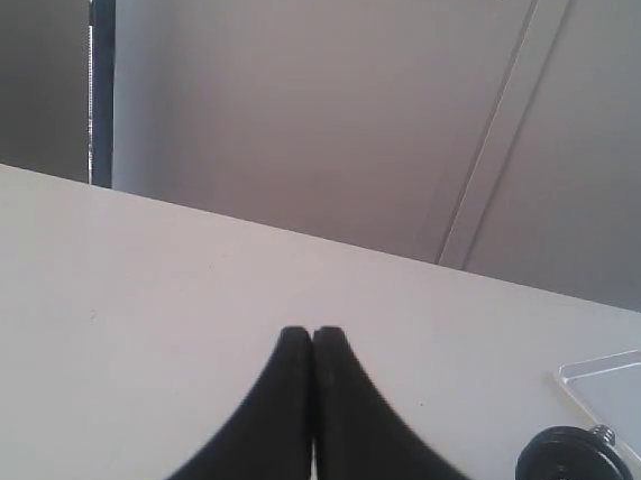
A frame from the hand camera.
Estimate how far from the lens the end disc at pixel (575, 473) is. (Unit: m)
0.486 metres
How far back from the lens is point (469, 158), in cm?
114.4 centimetres
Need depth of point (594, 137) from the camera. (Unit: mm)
1099 millimetres
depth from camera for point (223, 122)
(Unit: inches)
46.0 inches
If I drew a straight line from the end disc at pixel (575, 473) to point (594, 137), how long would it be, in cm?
79.8 centimetres
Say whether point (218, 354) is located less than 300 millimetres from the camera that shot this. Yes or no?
no
